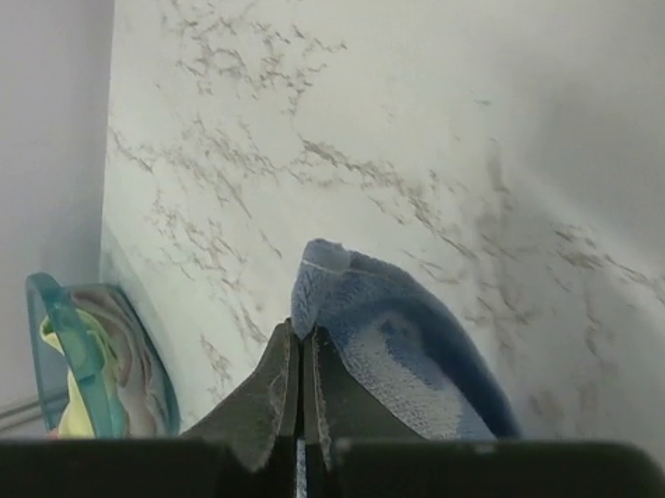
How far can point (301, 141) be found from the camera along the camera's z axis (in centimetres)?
28.0

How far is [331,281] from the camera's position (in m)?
0.14

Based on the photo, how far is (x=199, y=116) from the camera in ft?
1.18

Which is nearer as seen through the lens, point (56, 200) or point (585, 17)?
point (585, 17)

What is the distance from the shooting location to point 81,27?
0.44 meters

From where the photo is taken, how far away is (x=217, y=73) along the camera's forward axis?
1.083 ft

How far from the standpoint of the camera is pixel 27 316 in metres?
0.66

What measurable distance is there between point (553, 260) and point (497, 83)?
6.3cm

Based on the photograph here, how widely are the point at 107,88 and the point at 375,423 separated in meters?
0.50

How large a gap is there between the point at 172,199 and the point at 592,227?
32.7 centimetres

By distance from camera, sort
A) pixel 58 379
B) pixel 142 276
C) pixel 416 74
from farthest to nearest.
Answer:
1. pixel 58 379
2. pixel 142 276
3. pixel 416 74

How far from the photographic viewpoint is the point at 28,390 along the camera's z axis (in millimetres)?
776

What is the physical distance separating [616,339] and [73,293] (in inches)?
20.96

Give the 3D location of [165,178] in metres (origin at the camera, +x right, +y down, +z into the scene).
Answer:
(-0.132, -0.056, 0.428)

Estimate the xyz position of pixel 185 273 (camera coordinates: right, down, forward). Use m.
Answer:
(-0.120, 0.020, 0.441)

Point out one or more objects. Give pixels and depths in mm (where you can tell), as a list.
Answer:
- towel (405, 351): 150 mm
- bin (55, 344)

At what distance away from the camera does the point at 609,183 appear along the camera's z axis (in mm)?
166

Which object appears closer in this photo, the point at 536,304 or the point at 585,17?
the point at 585,17
